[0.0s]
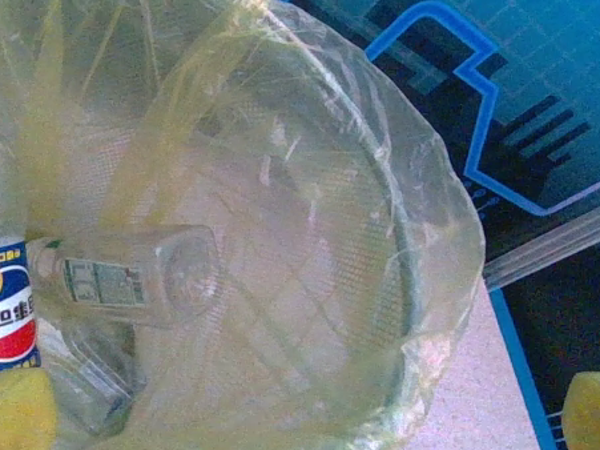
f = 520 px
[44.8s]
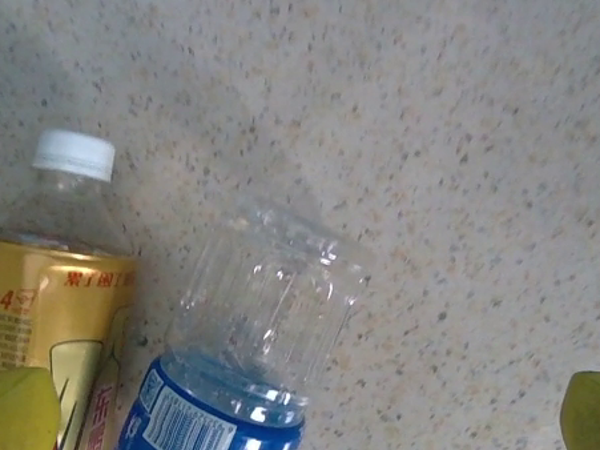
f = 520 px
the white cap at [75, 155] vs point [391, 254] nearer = the white cap at [75, 155]
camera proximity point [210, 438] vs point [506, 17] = point [210, 438]
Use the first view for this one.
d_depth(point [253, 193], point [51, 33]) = 50 millimetres
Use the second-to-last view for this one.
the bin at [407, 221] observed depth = 247 millimetres
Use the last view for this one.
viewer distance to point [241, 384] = 176 millimetres
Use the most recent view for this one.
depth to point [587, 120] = 228 millimetres
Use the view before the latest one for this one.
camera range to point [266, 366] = 273 millimetres
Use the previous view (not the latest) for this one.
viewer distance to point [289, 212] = 297 millimetres
